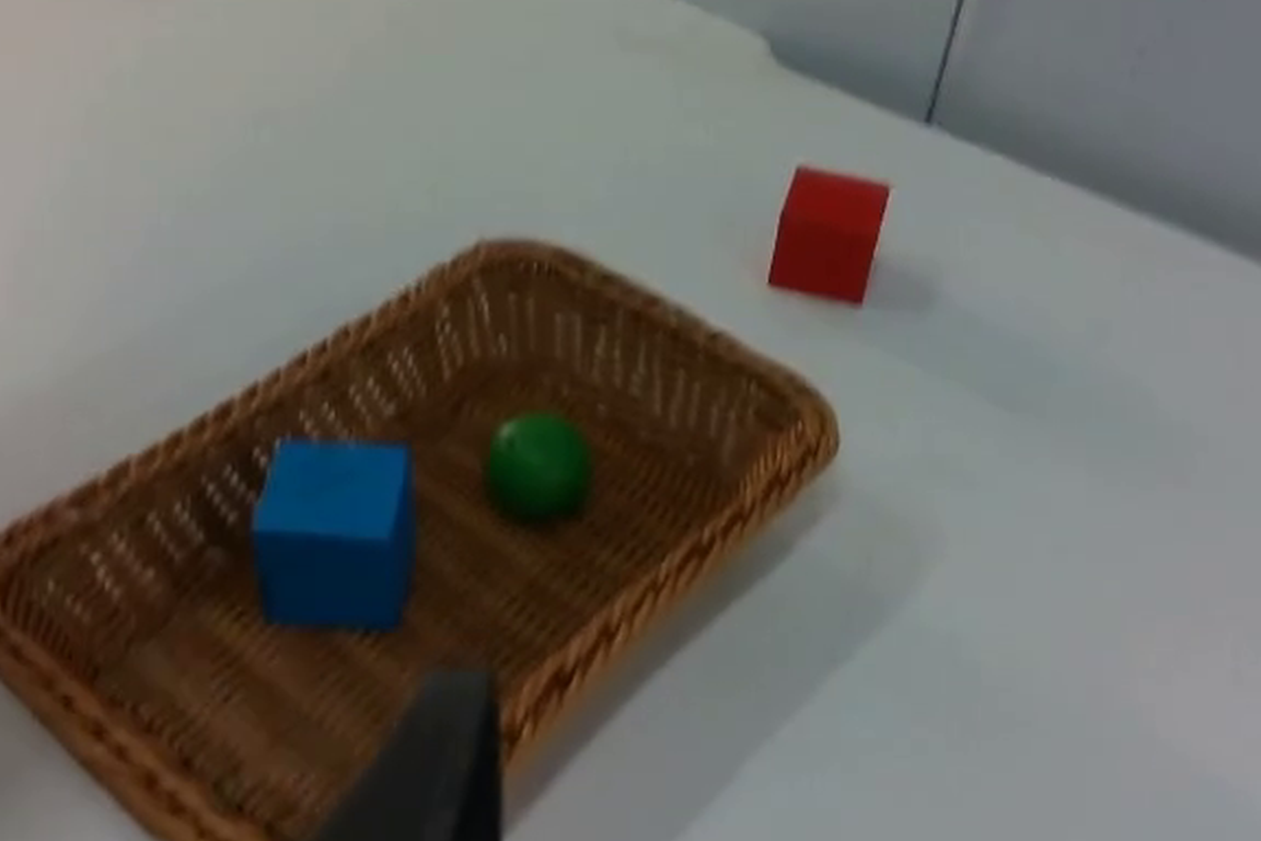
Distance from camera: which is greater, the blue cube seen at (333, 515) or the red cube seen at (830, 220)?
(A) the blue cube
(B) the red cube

B

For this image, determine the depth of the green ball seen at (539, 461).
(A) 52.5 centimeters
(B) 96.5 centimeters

A

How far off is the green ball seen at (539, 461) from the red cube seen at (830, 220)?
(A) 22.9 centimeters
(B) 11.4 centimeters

A

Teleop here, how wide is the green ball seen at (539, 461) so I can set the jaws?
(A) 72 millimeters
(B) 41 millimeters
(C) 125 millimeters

B

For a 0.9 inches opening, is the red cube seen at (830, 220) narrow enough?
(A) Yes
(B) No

B

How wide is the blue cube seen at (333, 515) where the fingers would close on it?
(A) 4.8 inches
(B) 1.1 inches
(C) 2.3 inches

C

